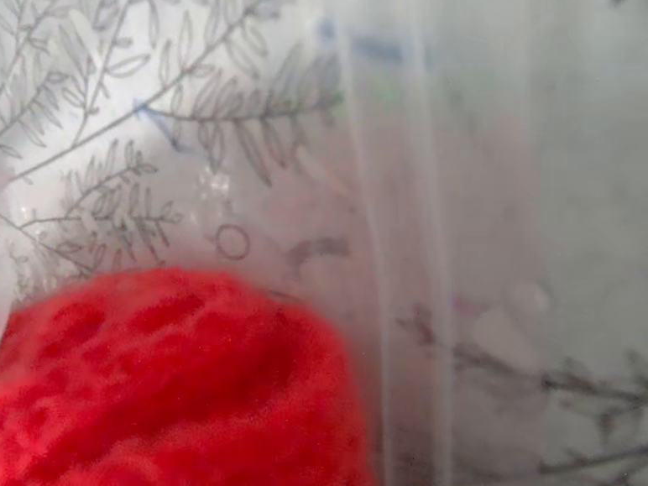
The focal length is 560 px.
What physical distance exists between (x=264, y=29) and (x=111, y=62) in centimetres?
3.1

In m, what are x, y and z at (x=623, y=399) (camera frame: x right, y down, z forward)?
(0.031, 0.016, 0.071)

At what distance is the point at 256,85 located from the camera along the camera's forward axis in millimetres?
79

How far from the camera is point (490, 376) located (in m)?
0.08

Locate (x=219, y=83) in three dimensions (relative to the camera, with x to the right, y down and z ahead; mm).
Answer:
(-16, -22, 81)

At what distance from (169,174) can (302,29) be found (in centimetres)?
3.2

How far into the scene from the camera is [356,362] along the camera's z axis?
0.09 m

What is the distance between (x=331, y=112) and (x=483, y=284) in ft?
0.09

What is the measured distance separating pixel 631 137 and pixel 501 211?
0.52 inches

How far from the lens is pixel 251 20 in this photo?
0.08 m

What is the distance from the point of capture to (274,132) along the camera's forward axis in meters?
0.08

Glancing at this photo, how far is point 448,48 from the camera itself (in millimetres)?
67

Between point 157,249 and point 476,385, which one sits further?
point 157,249

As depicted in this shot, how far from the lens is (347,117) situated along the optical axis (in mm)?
75

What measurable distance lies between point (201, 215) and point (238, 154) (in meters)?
0.01

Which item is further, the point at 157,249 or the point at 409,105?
the point at 157,249

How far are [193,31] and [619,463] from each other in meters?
0.07

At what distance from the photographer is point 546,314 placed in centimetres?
7.2

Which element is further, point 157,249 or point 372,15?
point 157,249

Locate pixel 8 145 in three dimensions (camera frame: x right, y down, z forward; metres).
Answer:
(-0.068, -0.020, 0.111)

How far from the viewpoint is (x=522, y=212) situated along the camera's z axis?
6.9cm
